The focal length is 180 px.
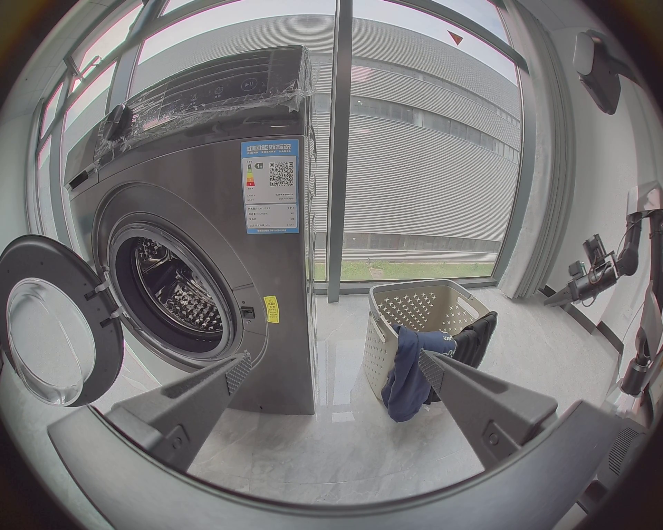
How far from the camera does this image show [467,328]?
1.401 ft

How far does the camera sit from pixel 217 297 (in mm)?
258

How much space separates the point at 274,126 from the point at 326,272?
36.38 inches

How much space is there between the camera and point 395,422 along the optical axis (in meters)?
0.453

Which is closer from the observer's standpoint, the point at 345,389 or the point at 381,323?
the point at 381,323

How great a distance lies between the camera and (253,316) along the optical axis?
28.0 cm

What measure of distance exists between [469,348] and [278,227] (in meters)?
0.570

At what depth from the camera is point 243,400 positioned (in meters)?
0.423

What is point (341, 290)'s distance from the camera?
3.659ft

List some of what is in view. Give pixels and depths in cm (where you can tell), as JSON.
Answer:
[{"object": "washing machine", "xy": [207, 208], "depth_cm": 19.6}, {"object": "laundry basket", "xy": [414, 303], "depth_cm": 64.7}, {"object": "grey floor", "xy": [358, 441]}]

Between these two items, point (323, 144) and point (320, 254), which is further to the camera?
point (320, 254)

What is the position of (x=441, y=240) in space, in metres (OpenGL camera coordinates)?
(0.771, 0.168, -1.120)

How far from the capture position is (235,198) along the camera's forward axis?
193 mm

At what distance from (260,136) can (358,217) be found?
887mm

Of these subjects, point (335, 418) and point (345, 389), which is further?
point (345, 389)

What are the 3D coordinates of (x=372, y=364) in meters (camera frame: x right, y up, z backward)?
(0.141, -0.341, -0.551)

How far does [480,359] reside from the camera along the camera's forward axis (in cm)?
43.6

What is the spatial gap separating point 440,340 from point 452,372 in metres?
0.385
